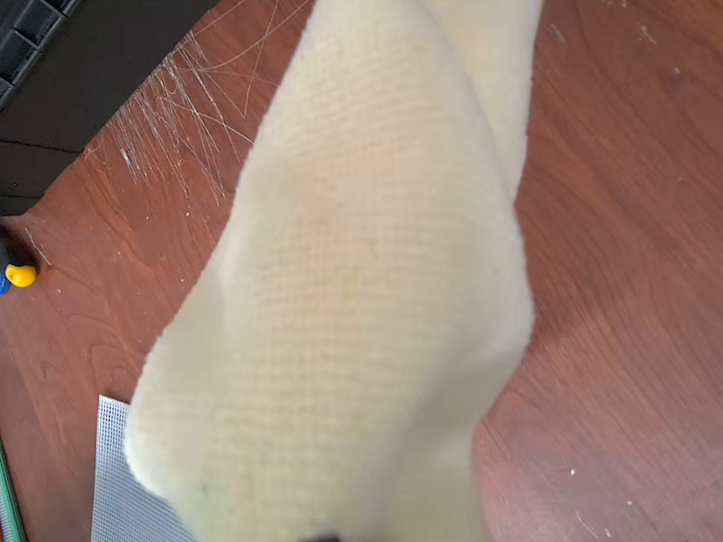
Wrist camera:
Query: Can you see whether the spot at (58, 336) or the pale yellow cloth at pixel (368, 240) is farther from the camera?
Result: The spot at (58, 336).
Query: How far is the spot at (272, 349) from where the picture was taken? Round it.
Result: 7 cm.
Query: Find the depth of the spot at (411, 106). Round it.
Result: 8 cm.
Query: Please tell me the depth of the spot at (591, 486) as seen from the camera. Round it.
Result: 24 cm.
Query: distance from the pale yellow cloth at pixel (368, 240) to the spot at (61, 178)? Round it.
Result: 41 cm.
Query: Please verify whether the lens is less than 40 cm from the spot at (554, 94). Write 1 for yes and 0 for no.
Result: 1
